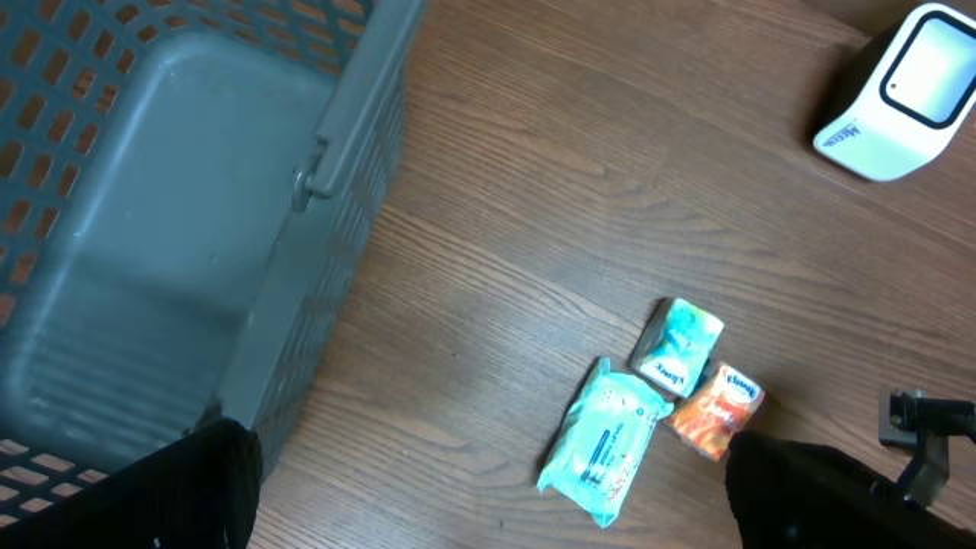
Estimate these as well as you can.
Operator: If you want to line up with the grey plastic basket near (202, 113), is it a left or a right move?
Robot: left
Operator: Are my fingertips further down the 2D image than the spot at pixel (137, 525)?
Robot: no
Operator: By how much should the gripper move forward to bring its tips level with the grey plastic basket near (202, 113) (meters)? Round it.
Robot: 0.37
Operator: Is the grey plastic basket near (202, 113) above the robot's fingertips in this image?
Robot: yes
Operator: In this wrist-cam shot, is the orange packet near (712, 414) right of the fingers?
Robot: yes
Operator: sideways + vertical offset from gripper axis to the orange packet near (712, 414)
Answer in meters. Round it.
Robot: 0.19 to the right, 0.22 down
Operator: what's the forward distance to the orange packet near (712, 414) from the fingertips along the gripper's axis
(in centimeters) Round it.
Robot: 26
